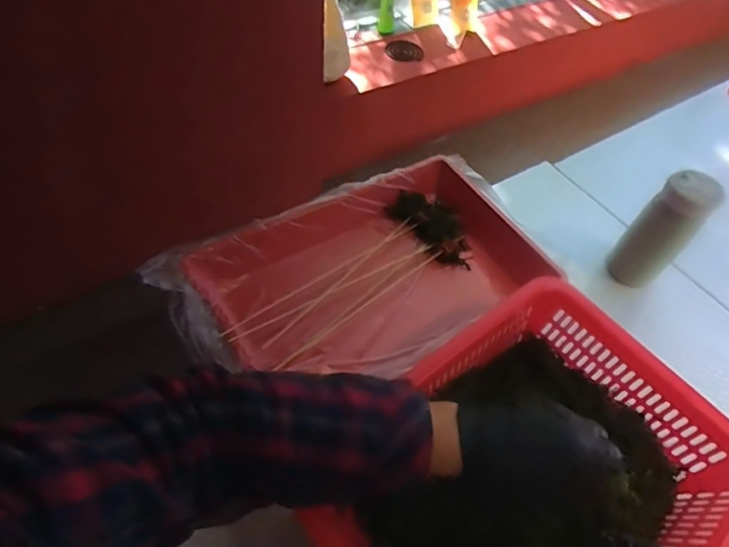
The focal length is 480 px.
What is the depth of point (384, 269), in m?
0.561
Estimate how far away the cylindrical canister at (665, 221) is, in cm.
60.1
